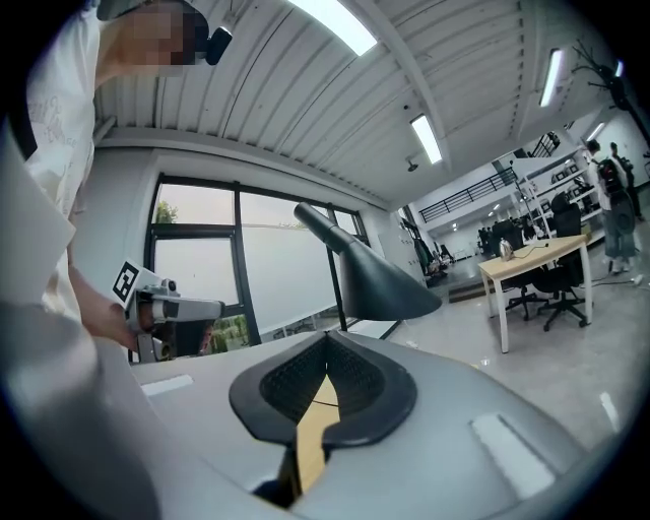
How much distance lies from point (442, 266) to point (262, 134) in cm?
735.0

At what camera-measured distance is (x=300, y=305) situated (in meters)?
1.840

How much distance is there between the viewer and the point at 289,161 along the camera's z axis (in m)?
1.888

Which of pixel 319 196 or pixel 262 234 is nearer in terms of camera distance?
pixel 262 234

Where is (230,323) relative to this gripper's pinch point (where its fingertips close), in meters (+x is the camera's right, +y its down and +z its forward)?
(-0.930, 0.592, 1.142)

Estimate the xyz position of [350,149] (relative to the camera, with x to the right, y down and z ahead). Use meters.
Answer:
(0.338, -1.583, 2.005)

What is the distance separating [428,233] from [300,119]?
665.7 cm

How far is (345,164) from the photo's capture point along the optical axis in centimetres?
228.2

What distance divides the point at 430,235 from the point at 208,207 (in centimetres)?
747.5

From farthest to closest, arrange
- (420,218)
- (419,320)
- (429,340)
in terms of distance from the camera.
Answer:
(420,218) > (419,320) > (429,340)

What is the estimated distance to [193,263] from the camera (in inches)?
46.12

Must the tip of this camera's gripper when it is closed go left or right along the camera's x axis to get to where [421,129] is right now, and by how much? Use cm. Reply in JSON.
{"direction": "right", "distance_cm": 114.8}

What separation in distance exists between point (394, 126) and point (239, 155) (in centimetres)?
206.1

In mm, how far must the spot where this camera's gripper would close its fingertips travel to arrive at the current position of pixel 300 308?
1851

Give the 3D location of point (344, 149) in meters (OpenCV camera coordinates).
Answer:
(0.243, -1.559, 1.979)

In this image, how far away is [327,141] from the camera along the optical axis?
178.5 centimetres

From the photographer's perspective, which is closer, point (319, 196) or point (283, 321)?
point (283, 321)

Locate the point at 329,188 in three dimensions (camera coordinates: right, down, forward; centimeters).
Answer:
(2.3, -115.9, 249.6)

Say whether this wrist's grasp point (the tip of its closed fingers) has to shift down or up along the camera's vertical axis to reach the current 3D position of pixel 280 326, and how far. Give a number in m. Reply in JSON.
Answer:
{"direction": "down", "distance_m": 0.738}

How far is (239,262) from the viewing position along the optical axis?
142.2 cm

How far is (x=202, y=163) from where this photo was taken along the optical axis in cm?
121.1

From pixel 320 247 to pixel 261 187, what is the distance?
48.70 inches

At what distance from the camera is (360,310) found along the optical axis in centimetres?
19.3

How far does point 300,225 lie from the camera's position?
2.259 meters

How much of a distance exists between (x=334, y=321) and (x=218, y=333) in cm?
151.0

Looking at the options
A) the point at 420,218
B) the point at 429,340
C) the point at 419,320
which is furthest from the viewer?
the point at 420,218

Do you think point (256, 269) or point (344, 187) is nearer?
point (256, 269)
